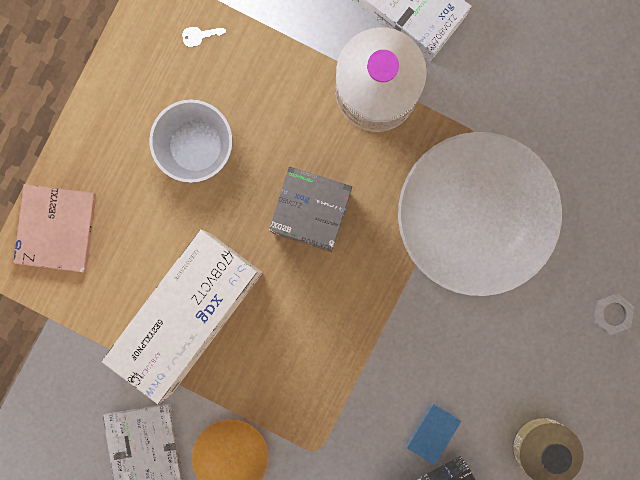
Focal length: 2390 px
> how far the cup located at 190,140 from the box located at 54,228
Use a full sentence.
The Euclidean distance from the cup located at 190,140 to the box located at 54,228 measures 0.17 meters.
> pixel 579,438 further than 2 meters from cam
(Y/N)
Y.
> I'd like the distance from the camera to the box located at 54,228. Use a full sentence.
The image puts the box located at 54,228 at a depth of 2.53 meters.
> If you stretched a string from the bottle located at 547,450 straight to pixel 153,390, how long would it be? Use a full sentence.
The actual distance between the bottle located at 547,450 and pixel 153,390 is close to 0.40 meters.
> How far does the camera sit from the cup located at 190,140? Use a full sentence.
The camera is separated from the cup located at 190,140 by 2.55 meters.
